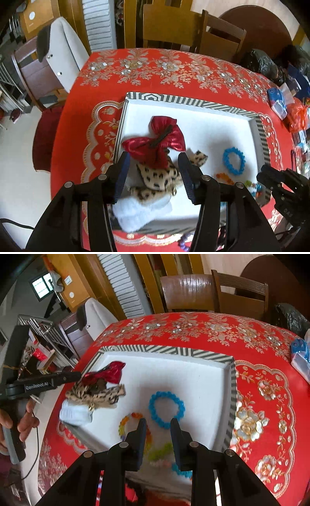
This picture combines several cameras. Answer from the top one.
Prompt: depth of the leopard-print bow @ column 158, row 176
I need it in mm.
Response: Roughly 135 millimeters.

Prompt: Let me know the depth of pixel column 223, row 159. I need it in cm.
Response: It's 19.9 centimeters away.

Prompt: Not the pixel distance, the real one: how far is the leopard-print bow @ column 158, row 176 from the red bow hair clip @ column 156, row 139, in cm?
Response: Around 5.5 centimeters, point to point.

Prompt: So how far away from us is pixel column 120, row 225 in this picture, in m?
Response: It's 0.108 meters away.

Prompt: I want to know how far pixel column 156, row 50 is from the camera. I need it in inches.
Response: Maybe 13.5 inches.

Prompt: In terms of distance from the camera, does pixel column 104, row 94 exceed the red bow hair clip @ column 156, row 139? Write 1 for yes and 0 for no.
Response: 1

